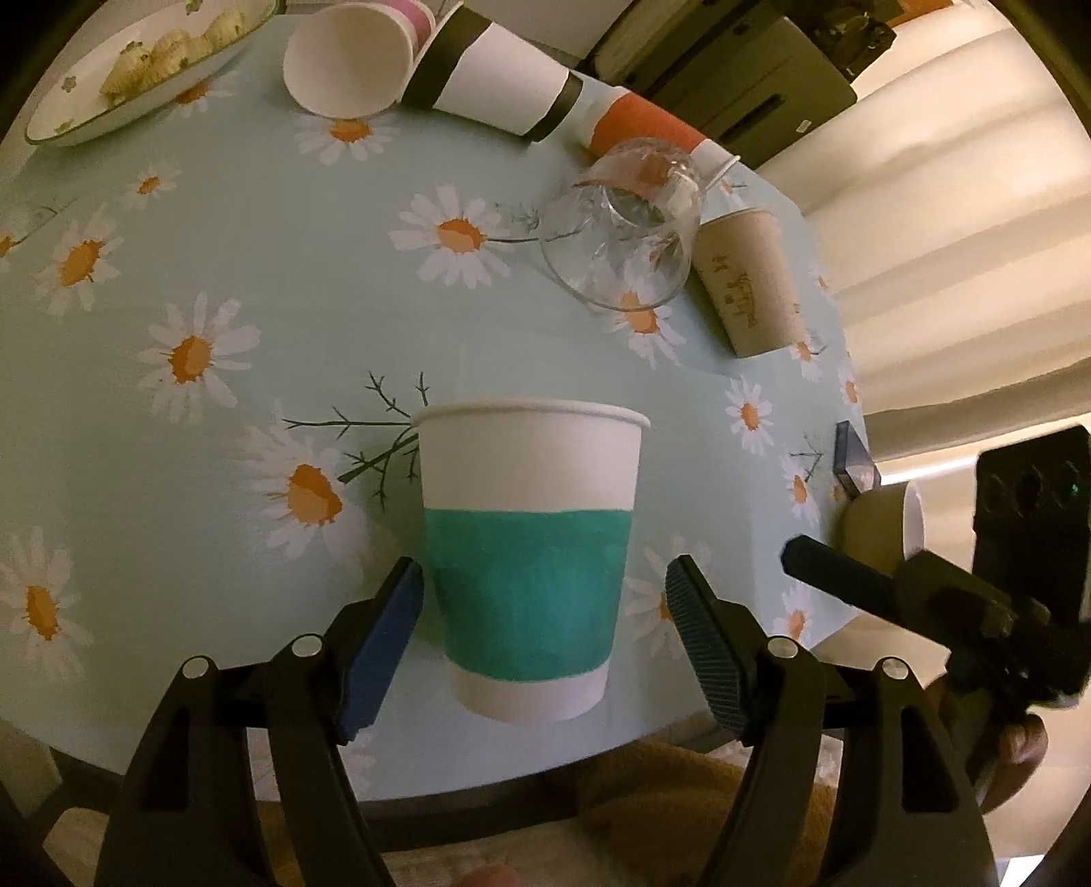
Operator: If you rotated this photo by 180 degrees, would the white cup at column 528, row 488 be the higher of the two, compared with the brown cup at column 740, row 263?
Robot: yes
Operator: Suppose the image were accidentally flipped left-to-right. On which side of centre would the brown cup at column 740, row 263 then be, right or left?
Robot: left
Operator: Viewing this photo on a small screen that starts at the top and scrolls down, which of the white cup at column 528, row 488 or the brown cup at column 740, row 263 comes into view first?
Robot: the brown cup
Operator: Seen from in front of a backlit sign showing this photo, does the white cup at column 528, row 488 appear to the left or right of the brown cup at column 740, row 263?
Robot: left
